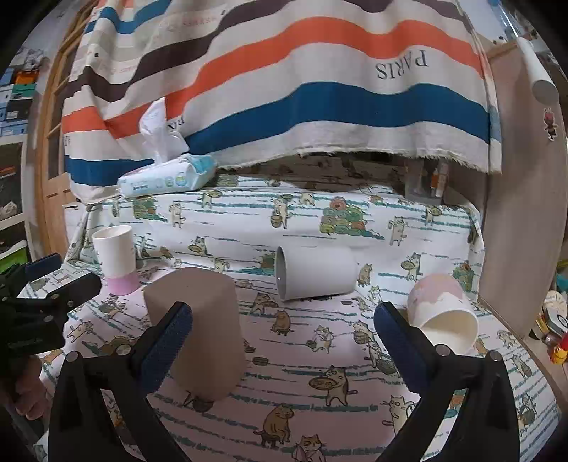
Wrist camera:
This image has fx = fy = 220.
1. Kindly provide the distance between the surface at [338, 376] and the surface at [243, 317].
~14.8 cm
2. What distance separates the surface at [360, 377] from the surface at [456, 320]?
~12.1 cm
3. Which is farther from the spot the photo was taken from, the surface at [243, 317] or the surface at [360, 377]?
The surface at [243, 317]
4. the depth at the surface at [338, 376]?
~18.0 cm
